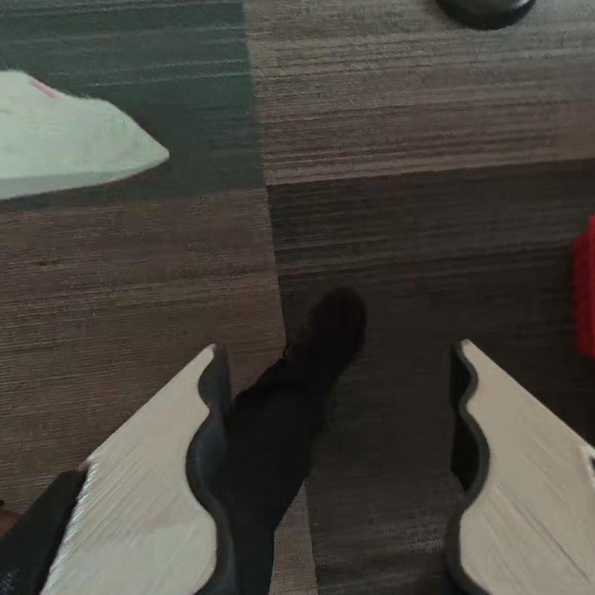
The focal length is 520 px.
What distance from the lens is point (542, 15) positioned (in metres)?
1.153

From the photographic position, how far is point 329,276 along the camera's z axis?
1.060 metres

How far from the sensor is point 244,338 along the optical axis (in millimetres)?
1039

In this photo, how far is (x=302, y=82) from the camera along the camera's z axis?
112.9 centimetres

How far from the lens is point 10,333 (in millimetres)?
1044

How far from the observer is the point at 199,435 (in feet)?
0.319

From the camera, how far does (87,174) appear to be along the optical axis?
0.135 metres

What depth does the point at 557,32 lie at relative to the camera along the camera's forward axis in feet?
3.764

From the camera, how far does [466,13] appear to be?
1125mm
